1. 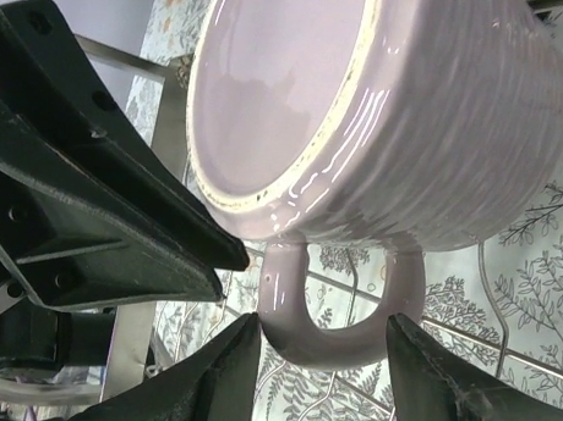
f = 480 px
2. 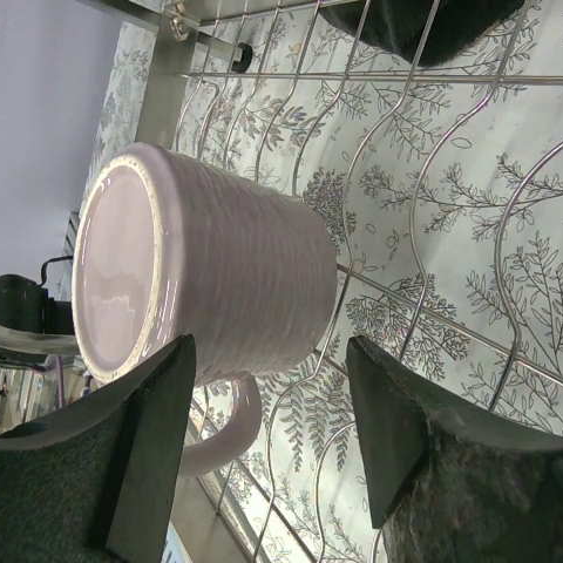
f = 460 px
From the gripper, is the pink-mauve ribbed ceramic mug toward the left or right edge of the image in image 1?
Right
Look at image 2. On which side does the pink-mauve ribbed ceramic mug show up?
Left
